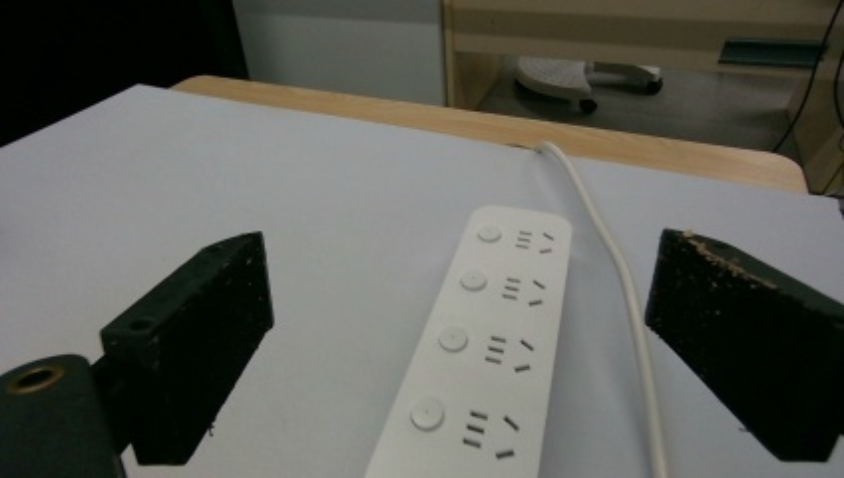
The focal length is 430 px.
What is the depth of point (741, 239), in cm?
30.5
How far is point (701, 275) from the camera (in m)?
0.081
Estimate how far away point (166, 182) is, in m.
0.419
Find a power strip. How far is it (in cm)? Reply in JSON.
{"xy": [464, 429], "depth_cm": 18.8}
